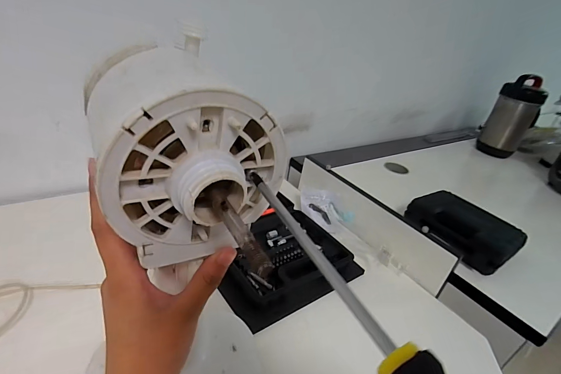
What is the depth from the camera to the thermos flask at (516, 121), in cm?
126.2
